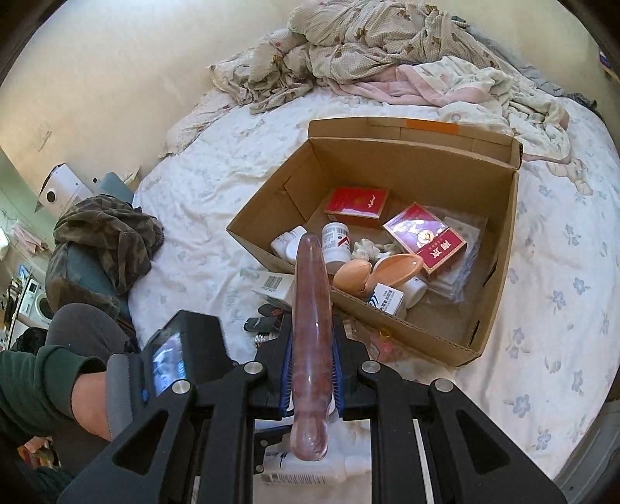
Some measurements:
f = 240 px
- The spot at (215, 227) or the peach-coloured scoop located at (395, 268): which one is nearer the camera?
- The nearer one is the peach-coloured scoop located at (395, 268).
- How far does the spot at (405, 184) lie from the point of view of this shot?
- Maybe 11.0 in.
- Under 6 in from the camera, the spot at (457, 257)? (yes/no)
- no
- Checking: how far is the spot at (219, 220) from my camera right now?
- That's 18.4 in.
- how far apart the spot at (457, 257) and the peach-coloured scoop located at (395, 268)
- About 3.1 in apart.
